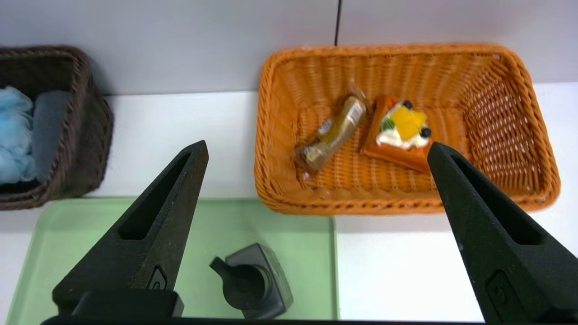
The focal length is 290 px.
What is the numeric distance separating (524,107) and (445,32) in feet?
0.38

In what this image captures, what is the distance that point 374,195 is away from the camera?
31.1 centimetres

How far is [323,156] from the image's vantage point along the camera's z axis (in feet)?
1.12

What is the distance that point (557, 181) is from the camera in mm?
274

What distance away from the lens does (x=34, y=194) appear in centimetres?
29.4

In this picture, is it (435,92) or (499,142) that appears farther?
(435,92)

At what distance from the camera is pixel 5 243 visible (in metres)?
0.38

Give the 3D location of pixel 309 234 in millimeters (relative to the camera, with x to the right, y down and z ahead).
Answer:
(22, 85, 357)

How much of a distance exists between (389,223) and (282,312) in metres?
0.18

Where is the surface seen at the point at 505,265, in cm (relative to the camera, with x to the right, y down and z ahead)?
(5.3, 2.5, 7.1)

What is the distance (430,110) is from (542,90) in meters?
0.17

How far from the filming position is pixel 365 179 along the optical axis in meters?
0.37

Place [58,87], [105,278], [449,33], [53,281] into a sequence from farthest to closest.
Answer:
[58,87] > [53,281] > [449,33] > [105,278]

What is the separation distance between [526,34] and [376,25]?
17.5 cm

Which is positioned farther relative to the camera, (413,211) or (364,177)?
(364,177)

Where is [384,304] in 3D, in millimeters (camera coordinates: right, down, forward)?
(104, 158, 327)

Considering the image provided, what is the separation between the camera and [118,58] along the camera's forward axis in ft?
1.22

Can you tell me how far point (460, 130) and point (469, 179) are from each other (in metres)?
0.33

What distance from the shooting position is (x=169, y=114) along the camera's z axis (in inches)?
17.12

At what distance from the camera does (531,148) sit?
29.2 centimetres

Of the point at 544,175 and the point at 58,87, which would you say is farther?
the point at 58,87

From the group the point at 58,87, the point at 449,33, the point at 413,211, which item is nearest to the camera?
the point at 413,211

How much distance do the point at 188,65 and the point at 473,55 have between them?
350 millimetres
